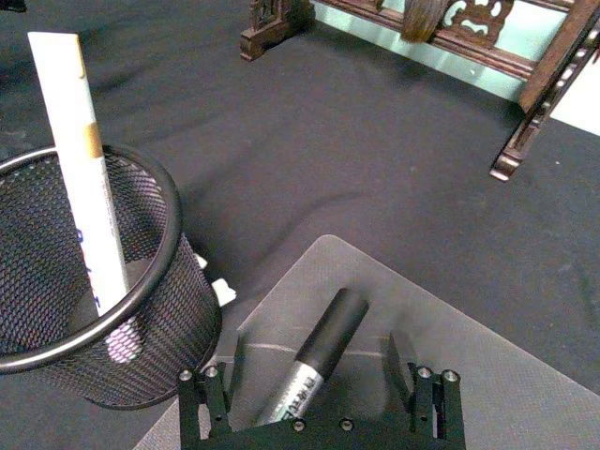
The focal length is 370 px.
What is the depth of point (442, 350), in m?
0.196
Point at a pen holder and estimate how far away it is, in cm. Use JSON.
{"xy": [160, 310], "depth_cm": 13.1}
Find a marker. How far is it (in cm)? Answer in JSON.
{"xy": [319, 354], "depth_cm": 17.8}
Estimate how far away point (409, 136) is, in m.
0.296
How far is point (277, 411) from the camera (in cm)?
16.3
